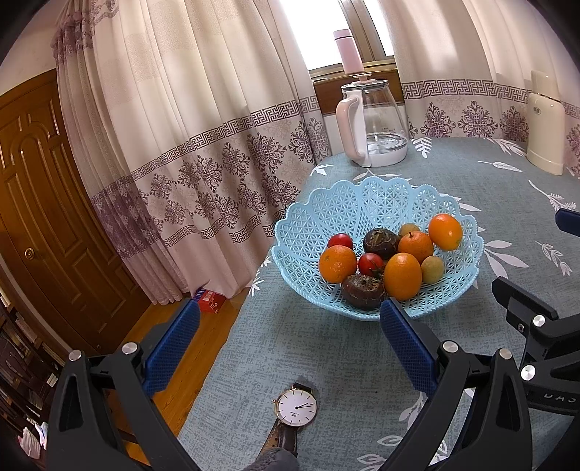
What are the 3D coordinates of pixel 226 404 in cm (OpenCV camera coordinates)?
(-5.5, 14.8, 15.0)

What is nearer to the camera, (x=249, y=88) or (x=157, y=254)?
(x=249, y=88)

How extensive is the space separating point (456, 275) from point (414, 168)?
0.993ft

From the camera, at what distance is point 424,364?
0.060 meters

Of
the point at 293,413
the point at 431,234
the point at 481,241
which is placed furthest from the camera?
the point at 431,234

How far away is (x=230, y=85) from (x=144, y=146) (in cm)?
56.8

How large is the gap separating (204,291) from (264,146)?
3.200ft

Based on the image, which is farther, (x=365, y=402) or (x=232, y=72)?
(x=232, y=72)

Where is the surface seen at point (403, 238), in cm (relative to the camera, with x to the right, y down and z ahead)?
(11.8, 0.3, 21.4)

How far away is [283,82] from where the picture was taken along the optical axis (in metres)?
0.553

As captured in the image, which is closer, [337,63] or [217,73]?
[217,73]

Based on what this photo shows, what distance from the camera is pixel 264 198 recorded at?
805 mm

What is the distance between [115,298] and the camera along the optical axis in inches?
48.49

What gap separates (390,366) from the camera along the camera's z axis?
0.144 meters

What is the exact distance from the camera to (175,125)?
77.6 cm

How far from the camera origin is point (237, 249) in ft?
3.012

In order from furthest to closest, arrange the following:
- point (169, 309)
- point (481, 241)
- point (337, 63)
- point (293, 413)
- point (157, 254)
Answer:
point (169, 309) > point (157, 254) > point (337, 63) > point (481, 241) > point (293, 413)

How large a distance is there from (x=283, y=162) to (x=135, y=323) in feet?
5.311

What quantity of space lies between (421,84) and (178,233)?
123.3 centimetres

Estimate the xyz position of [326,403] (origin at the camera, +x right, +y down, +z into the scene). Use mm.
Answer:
(28, 128, 135)

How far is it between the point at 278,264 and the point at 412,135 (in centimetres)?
59.6

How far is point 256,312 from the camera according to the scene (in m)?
0.230

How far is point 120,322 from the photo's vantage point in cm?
124.2
